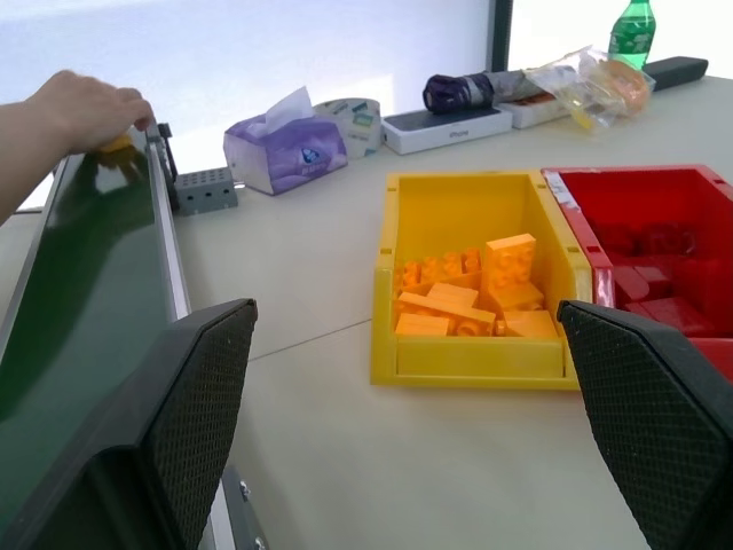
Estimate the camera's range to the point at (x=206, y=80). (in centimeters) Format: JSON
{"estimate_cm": 74.5}
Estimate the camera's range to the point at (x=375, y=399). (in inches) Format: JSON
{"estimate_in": 10.6}
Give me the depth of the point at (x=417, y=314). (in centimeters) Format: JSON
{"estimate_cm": 29.5}
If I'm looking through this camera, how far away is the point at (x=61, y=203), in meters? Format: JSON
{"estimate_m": 0.383}
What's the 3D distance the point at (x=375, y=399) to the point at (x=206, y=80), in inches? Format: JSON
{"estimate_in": 26.6}
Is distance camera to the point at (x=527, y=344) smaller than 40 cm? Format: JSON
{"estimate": true}
